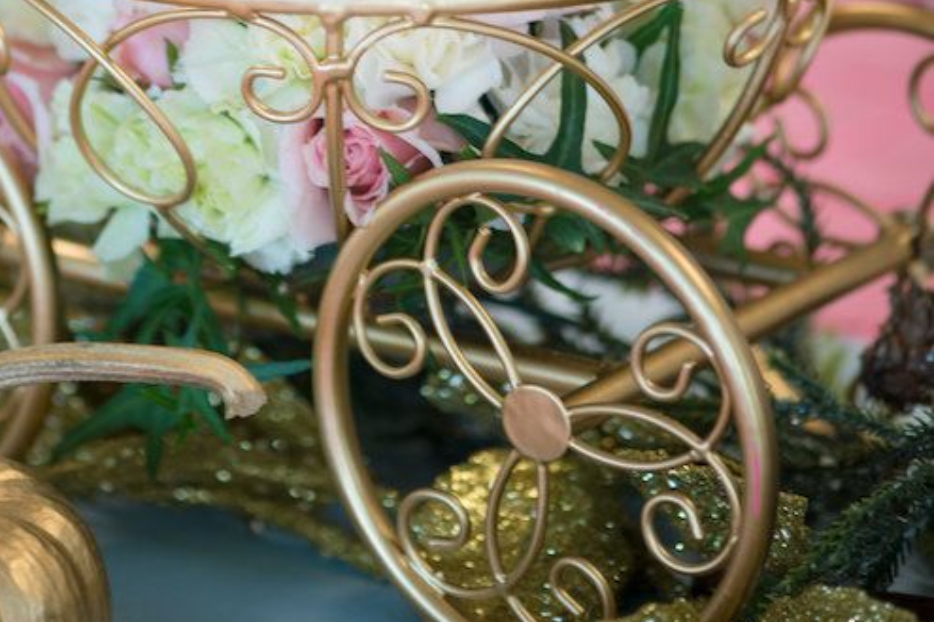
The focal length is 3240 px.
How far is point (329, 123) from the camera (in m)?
0.728
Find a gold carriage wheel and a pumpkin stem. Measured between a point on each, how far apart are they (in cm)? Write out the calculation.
Gold carriage wheel: at (529, 394), depth ≈ 71.5 cm
Pumpkin stem: at (34, 372), depth ≈ 71.3 cm
Offset across the image ≈ 10.9 cm
Depth offset = 71.5 − 71.3 = 0.2 cm
Straight-line distance = √(offset across the image² + depth offset²) = √(10.9² + 0.2²) = 10.9 cm
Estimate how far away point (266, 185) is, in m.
0.751
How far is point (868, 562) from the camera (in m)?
0.733
